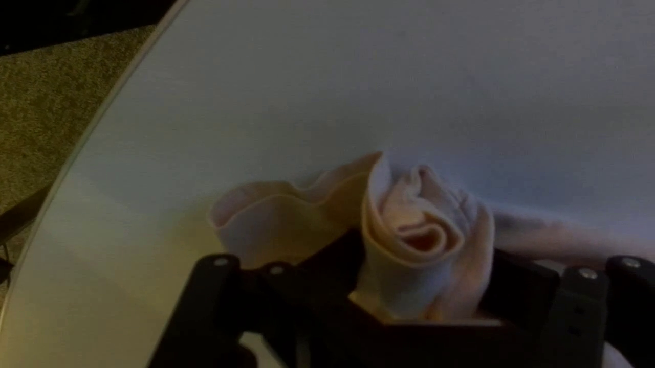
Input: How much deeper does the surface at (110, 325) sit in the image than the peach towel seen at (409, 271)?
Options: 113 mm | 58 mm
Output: 58 mm
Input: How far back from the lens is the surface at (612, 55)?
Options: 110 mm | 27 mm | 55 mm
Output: 110 mm
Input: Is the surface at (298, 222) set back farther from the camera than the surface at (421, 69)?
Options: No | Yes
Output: Yes
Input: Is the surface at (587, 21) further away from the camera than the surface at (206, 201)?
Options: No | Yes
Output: No
